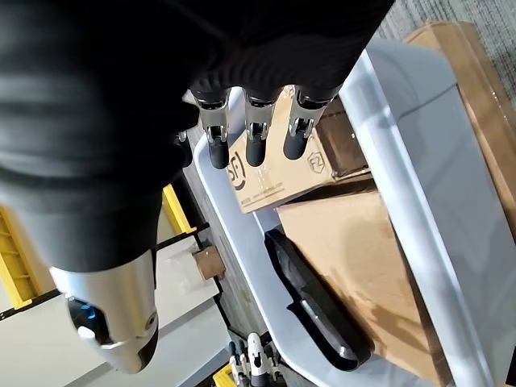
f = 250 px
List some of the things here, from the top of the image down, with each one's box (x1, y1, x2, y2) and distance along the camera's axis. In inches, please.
1. cardboard box: [406, 23, 516, 239], 14.0 in
2. white plastic bin: [194, 41, 516, 387], 10.2 in
3. cardboard box: [227, 86, 368, 213], 11.8 in
4. cardboard box: [277, 190, 452, 385], 14.1 in

